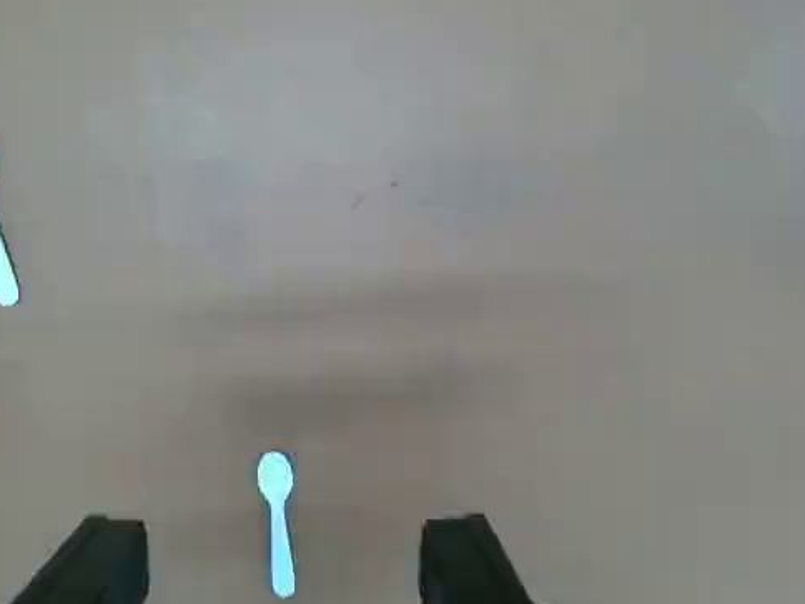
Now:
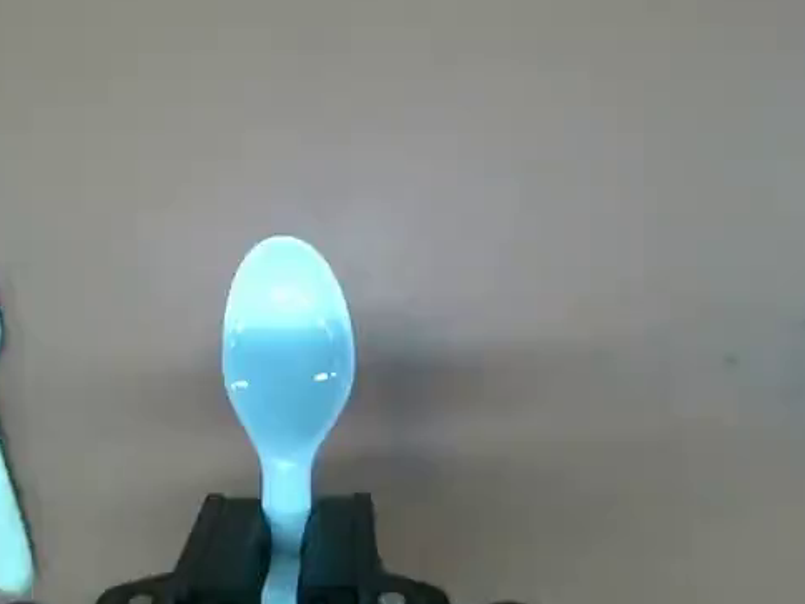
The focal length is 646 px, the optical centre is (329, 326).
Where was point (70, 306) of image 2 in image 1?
[31, 148]
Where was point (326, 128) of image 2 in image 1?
[171, 49]
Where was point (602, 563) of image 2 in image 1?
[322, 292]
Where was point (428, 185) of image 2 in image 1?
[228, 83]
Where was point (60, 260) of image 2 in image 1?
[24, 121]
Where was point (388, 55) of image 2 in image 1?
[205, 7]
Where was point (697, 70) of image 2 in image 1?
[376, 22]
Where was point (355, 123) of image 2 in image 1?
[187, 47]
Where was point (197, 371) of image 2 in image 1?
[103, 185]
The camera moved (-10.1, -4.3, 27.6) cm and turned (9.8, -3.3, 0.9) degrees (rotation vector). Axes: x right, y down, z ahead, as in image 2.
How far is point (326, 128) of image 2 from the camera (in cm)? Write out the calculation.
Same point in image 1: (171, 49)
Lens distortion: small
With the camera's turn undone = (171, 49) rotated by (-9.8, 3.3, -0.9) degrees = (214, 176)
Shift in x = 214 − 326 = -112 px
Pixels from centre = 214 − 329 = -115 px
Depth = (focal length × move right − pixels from centre × move ahead) / shift = (646 × (-10.1) − (-115) × 27.6) / (-112) = (-6524.6 − (-3174)) / (-112) = -3350.6 / (-112) = 29.9 cm
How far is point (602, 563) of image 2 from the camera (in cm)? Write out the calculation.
Same point in image 1: (322, 292)
Lens distortion: small
With the camera's turn undone = (322, 292) rotated by (-9.8, 3.3, -0.9) degrees = (360, 403)
Shift in x = 360 − 602 = -242 px
Pixels from centre = 360 − 329 = 31 px
Depth = (focal length × move right − pixels from centre × move ahead) / shift = (646 × (-10.1) − 31 × 27.6) / (-242) = (-6524.6 − 855.6) / (-242) = -7380.2 / (-242) = 30.5 cm
